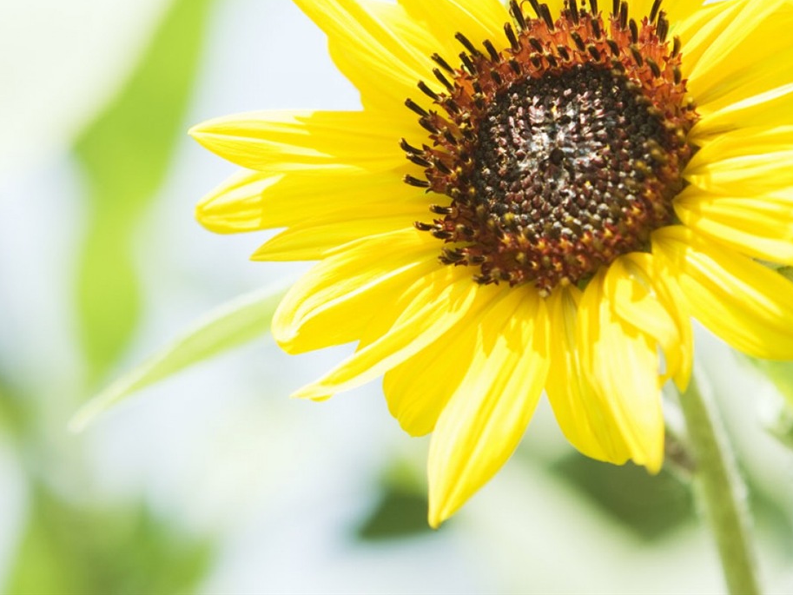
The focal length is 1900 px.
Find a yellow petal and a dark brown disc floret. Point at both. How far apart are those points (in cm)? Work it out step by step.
Yellow petal: pixel (489, 400), depth ≈ 26.3 cm
Dark brown disc floret: pixel (555, 142), depth ≈ 30.8 cm
Difference in the image plane ≈ 3.8 cm
Depth difference = 30.8 − 26.3 = 4.5 cm
Straight-line distance = √(difference in the image plane² + depth difference²) = √(3.8² + 4.5²) = 5.9 cm
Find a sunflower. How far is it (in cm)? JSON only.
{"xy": [553, 151], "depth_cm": 30.6}
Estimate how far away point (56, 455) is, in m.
0.443
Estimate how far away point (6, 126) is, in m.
0.388
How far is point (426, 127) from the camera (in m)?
0.300
